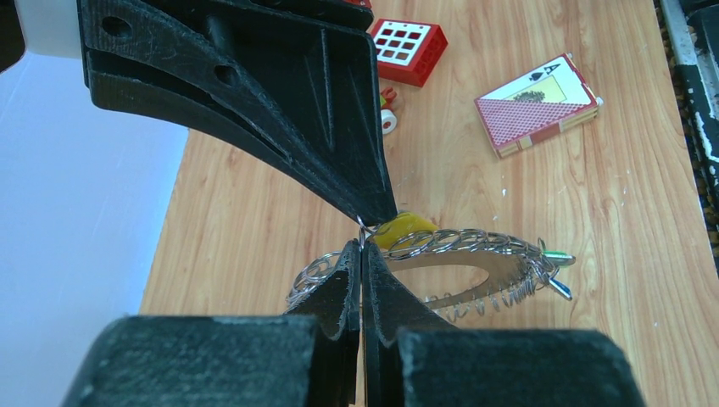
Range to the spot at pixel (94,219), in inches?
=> About 22.3 inches from the camera.
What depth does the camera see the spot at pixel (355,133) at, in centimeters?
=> Estimated at 15.2 centimeters.
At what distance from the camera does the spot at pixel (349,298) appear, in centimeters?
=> It's about 9.0 centimeters away.
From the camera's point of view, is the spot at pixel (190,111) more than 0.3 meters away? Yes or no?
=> No.
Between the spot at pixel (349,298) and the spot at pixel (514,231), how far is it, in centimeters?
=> Roughly 27.3 centimeters in a straight line.
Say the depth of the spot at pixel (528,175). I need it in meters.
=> That's 0.337 meters.
